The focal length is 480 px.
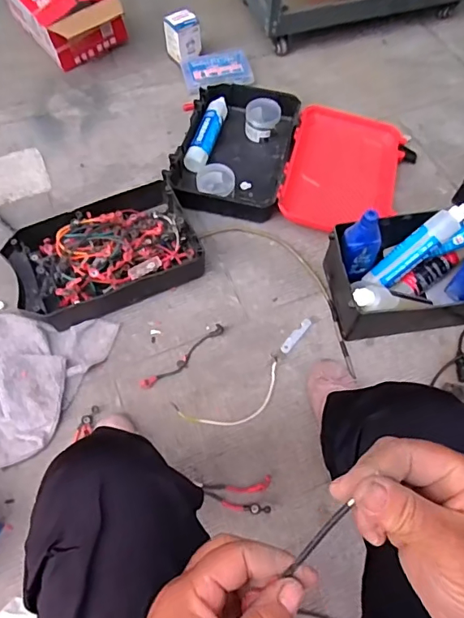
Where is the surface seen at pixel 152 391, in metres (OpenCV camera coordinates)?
(-0.145, 0.151, 0.884)

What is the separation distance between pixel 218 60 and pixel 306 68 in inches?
9.62

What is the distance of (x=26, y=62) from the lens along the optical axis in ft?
4.378

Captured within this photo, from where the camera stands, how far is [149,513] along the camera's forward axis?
372 mm

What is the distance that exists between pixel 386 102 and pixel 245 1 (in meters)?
0.511

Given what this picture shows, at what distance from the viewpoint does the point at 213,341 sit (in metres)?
0.934

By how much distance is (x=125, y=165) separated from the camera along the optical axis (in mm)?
1144

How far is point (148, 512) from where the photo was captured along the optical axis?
0.372m

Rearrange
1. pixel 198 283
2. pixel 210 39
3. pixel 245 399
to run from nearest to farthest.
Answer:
pixel 245 399
pixel 198 283
pixel 210 39

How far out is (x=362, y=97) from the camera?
4.256ft

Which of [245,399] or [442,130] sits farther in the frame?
[442,130]

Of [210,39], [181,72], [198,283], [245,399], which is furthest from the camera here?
[210,39]

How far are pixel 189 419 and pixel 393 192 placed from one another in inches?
26.34

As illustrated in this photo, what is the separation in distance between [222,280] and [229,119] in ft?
1.517

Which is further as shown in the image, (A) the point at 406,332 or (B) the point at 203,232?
(B) the point at 203,232

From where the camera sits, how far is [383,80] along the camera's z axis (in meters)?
1.314

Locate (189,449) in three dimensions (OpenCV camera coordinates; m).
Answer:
(-0.074, 0.246, 0.845)

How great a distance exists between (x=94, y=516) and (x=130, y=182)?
0.884 meters

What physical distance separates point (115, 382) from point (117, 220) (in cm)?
33.7

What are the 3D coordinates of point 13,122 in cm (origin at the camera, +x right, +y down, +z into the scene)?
(-54.9, -46.7, 121.3)

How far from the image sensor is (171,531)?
1.226 ft

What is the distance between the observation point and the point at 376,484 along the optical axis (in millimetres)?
240

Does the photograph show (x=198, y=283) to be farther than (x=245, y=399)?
Yes
